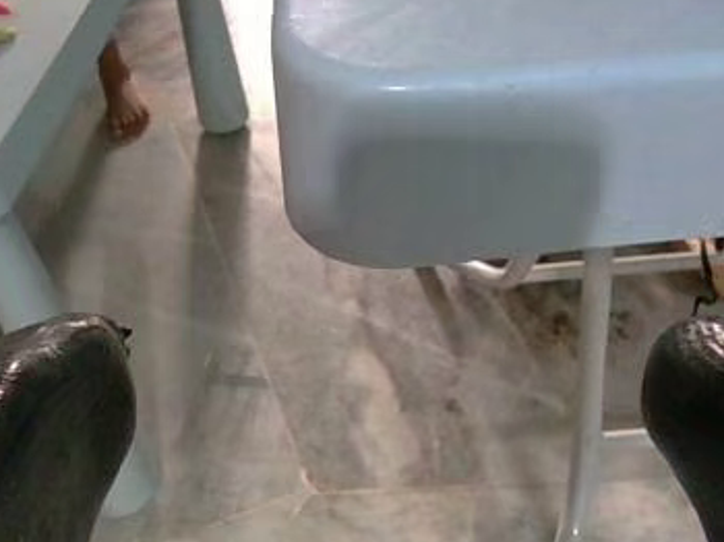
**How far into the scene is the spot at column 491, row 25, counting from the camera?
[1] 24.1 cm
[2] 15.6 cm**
[2]

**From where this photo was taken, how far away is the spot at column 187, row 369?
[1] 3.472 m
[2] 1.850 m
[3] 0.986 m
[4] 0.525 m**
[3]

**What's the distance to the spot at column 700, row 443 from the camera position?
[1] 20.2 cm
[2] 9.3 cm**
[2]

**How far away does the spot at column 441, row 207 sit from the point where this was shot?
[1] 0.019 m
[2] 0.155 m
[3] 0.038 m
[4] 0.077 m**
[2]

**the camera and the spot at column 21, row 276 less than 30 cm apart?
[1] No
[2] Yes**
[1]

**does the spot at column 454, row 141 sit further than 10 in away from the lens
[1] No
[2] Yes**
[1]

